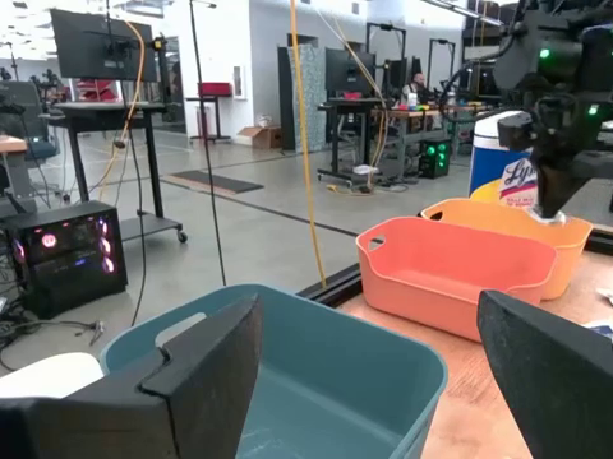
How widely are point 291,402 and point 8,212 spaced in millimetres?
2107

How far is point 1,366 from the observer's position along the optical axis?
1.567 metres

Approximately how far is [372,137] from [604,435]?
14.371ft

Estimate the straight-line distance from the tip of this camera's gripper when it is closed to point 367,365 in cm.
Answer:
21.3

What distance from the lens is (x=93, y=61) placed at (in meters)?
2.077

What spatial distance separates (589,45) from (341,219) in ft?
8.586

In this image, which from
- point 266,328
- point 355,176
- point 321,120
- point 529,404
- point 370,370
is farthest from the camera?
point 321,120

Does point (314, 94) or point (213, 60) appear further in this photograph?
point (213, 60)

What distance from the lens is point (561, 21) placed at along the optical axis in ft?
1.282

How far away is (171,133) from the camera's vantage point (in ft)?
17.644

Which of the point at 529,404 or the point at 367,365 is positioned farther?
the point at 367,365

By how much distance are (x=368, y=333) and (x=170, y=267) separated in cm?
217.1

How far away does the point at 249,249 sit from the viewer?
2.510 m

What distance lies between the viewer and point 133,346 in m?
0.291

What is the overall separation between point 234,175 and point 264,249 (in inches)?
75.21

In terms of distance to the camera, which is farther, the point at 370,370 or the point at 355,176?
the point at 355,176

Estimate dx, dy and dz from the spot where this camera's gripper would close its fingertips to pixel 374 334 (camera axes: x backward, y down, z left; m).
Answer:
(-0.188, 0.056, -0.034)

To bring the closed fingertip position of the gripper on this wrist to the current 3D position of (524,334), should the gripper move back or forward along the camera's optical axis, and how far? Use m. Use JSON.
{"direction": "back", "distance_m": 0.027}

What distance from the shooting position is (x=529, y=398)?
8.1 cm

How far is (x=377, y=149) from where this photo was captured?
415.6 cm

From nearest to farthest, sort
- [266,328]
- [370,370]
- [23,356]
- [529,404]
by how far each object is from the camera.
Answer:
[529,404]
[370,370]
[266,328]
[23,356]

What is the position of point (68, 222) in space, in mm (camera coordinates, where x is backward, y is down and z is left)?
(-1839, -30, 1029)

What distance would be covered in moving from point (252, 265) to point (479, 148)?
1790 mm

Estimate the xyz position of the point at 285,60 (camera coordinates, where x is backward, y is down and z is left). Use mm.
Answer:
(-4881, -1984, 241)

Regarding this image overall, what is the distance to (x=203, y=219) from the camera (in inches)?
119.91

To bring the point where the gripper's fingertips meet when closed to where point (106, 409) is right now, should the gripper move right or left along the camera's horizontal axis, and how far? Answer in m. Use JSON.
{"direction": "left", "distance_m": 0.039}

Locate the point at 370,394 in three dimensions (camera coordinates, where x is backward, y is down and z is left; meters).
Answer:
(-0.305, 0.124, -0.049)
